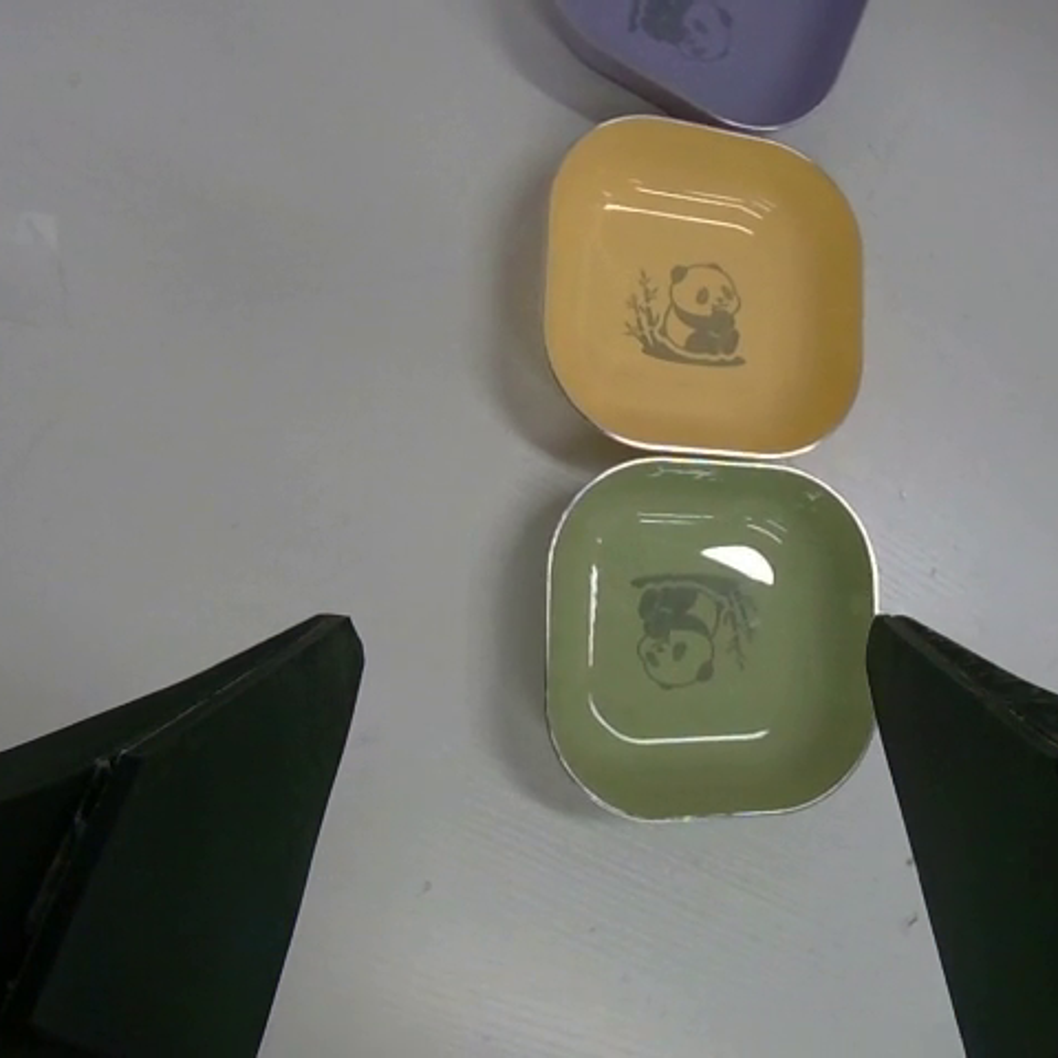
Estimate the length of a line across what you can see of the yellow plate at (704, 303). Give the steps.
Real size ≈ 14.1 cm
Edges: (547, 280), (859, 294)
Size in pixels = √((859 - 547)² + (294 - 280)²) = 312 px
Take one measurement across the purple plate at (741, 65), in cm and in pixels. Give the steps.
Real size ≈ 11.6 cm
Edges: (591, 65), (840, 65)
Size in pixels = 840 - 591 = 249 px
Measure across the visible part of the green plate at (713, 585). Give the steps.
Real size ≈ 14.6 cm
Edges: (710, 461), (710, 814)
Size in pixels = 814 - 461 = 353 px
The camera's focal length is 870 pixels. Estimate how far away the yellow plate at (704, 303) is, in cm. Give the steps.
Distance from the camera = focal length × real size / size in pixels = 870 × 14.1 / 312 = 39.3 cm
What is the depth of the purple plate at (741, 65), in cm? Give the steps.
Distance from the camera = focal length × real size / size in pixels = 870 × 11.6 / 249 = 40.5 cm
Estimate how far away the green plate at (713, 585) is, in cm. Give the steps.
Distance from the camera = focal length × real size / size in pixels = 870 × 14.6 / 353 = 36.0 cm
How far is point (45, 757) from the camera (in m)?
0.085
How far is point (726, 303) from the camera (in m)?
0.394
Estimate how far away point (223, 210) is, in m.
0.338
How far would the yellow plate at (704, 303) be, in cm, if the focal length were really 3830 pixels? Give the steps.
Distance from the camera = focal length × real size / size in pixels = 3830 × 14.1 / 312 = 173.1 cm
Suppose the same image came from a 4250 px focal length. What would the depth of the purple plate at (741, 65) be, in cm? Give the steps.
Distance from the camera = focal length × real size / size in pixels = 4250 × 11.6 / 249 = 198.0 cm
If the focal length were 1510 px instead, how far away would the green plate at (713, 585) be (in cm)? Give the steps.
Distance from the camera = focal length × real size / size in pixels = 1510 × 14.6 / 353 = 62.5 cm
